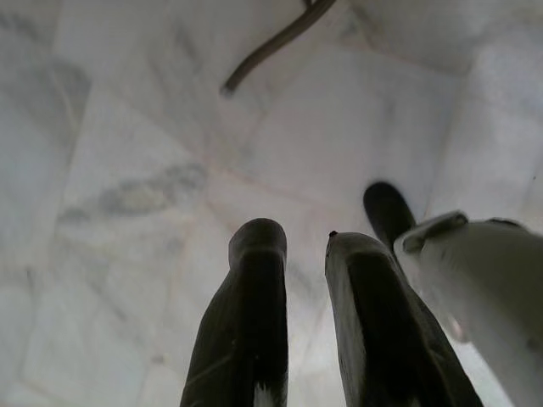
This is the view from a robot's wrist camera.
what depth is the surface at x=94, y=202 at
around 79.1 centimeters

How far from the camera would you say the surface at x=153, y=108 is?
around 73.8 centimeters

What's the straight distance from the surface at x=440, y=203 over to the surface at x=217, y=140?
around 44.1 centimeters

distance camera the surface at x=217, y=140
around 70.2 centimeters

